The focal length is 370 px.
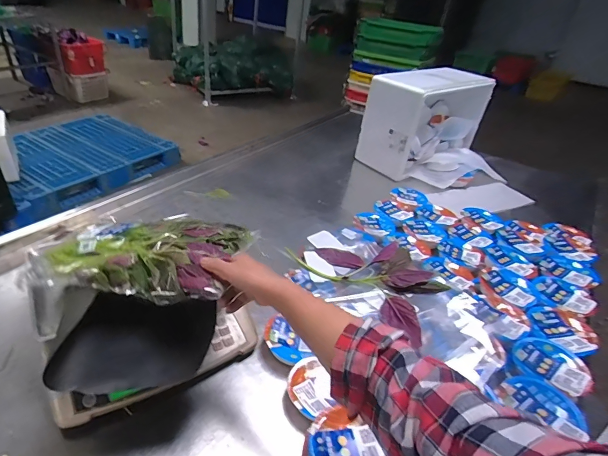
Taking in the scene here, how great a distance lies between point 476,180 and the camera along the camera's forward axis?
55.49 inches

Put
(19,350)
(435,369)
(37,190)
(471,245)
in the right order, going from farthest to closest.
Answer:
(37,190)
(471,245)
(19,350)
(435,369)

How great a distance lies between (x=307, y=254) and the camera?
2.938 ft

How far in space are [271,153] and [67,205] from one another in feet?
5.286

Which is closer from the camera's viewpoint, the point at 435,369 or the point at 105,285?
the point at 435,369

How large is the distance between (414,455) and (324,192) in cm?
98.4

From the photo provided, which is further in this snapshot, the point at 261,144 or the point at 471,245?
the point at 261,144

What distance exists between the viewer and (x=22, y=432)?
0.515 meters

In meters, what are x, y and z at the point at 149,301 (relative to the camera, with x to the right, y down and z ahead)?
(-0.228, 0.108, 0.527)

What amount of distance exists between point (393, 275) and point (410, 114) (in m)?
0.595

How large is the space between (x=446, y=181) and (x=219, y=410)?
110.9 centimetres

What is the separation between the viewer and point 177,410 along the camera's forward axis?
1.912ft

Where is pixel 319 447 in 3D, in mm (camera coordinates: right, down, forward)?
(19, 301, 518)

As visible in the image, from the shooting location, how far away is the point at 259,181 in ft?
4.112

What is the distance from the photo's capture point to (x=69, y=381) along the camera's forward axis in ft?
1.471

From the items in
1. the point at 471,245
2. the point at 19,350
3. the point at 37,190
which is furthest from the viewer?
the point at 37,190

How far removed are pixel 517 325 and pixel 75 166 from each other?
263.5 centimetres

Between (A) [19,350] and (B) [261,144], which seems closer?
(A) [19,350]

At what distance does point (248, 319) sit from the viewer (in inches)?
27.84

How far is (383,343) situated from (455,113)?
1.296 metres

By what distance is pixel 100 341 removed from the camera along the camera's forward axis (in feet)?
1.627

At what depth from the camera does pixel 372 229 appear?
40.82 inches

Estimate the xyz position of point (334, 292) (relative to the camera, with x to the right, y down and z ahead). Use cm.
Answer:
(6.3, 14.0, 82.3)
